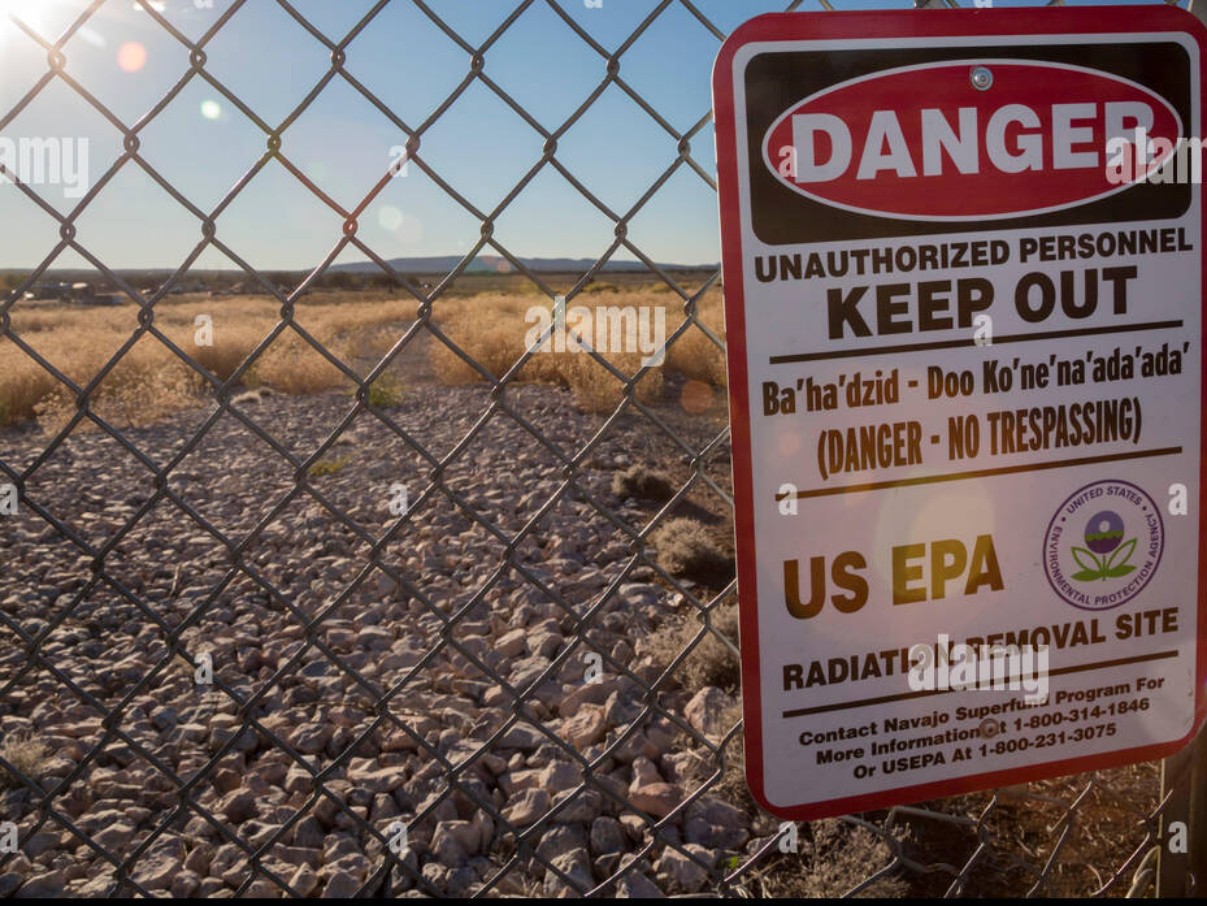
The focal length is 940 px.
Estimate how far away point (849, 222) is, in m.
0.530
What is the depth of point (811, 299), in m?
0.526
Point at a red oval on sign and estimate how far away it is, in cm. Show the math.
Pixel: (971, 138)
Edges: (764, 148), (1180, 129)
Size in the image = √((1180 - 764)² + (148 - 129)²) = 416 px
True size ≈ 23.9 cm
Depth = focal length · true size / size in the image = 940 · 23.9 / 416 = 54.0 cm
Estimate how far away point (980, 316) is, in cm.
54.3
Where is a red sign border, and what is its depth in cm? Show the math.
Pixel: (739, 343)
Edges: (934, 796), (955, 12)
Size in the image = √((955 - 934)² + (796 - 12)²) = 784 px
True size ≈ 44.7 cm
Depth = focal length · true size / size in the image = 940 · 44.7 / 784 = 53.6 cm
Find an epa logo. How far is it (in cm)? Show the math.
Pixel: (1102, 546)
Edges: (1067, 602), (1140, 489)
Size in the image = √((1140 - 1067)² + (602 - 489)²) = 135 px
True size ≈ 8.1 cm
Depth = focal length · true size / size in the image = 940 · 8.1 / 135 = 56.4 cm
